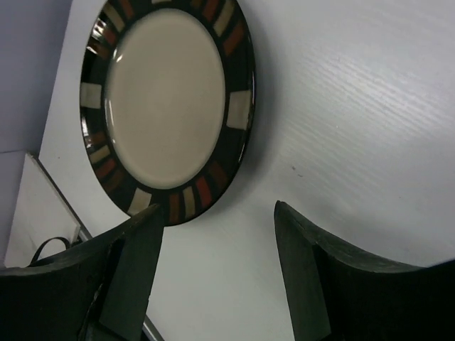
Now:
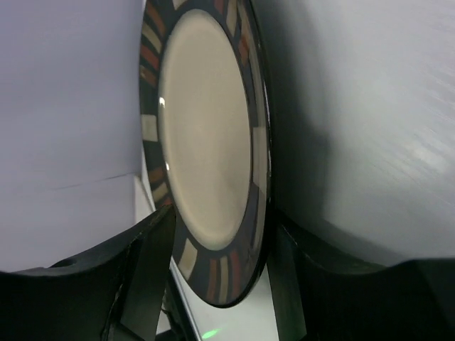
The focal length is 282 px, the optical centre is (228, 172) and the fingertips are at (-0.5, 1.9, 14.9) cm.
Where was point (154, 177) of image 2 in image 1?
[96, 140]
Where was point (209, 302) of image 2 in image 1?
[172, 223]
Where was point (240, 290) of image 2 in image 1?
[213, 198]
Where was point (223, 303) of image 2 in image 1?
[191, 216]
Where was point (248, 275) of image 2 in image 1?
[222, 185]
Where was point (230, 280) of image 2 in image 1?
[198, 199]
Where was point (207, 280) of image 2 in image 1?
[168, 210]
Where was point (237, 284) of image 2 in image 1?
[208, 197]
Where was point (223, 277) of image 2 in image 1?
[188, 201]
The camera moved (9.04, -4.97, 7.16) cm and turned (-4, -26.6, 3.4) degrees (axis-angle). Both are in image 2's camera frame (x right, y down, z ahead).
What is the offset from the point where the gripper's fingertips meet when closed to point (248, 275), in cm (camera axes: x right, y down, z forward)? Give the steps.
In image 1: (222, 185)
Lens distortion: small
With the camera's turn undone = (222, 185) rotated by (4, 26.6, -3.4) degrees = (362, 161)
Shift in x = 362 - 248 = 114 px
Pixels from centre = 362 - 228 = 134 px
Depth = (focal length * move right - pixels from centre * move ahead) / shift = (282 * 9.04 - 134 * 7.16) / 114 = (2549.28 - 959.44) / 114 = 1589.84 / 114 = 13.9 cm
Right of the camera = (x - centre x) * depth / focal length = (248 - 228) * 13.9 / 282 = 1.0 cm
Down from the camera = (y - centre y) * depth / focal length = (275 - 172) * 13.9 / 282 = 5.1 cm
Offset = (right, down, depth) - fingertips = (1.0, 5.1, 13.9) - (-0.5, 1.9, 14.9) = (1.5, 3.2, -1.0) cm
Is that point where the fingertips would close? maybe
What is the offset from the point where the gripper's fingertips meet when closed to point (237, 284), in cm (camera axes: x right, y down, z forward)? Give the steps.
In image 1: (208, 197)
Lens distortion: small
With the camera's turn undone = (208, 197) rotated by (4, 26.6, -3.4) degrees = (346, 175)
Shift in x = 346 - 237 = 109 px
Pixels from centre = 346 - 228 = 118 px
Depth = (focal length * move right - pixels from centre * move ahead) / shift = (282 * 9.04 - 118 * 7.16) / 109 = (2549.28 - 844.88) / 109 = 1704.4 / 109 = 15.6 cm
Right of the camera = (x - centre x) * depth / focal length = (237 - 228) * 15.6 / 282 = 0.5 cm
Down from the camera = (y - centre y) * depth / focal length = (284 - 172) * 15.6 / 282 = 6.2 cm
Offset = (right, down, depth) - fingertips = (0.5, 6.2, 15.6) - (-0.5, 1.9, 14.9) = (1.0, 4.3, 0.7) cm
Is that point where the fingertips would close? no
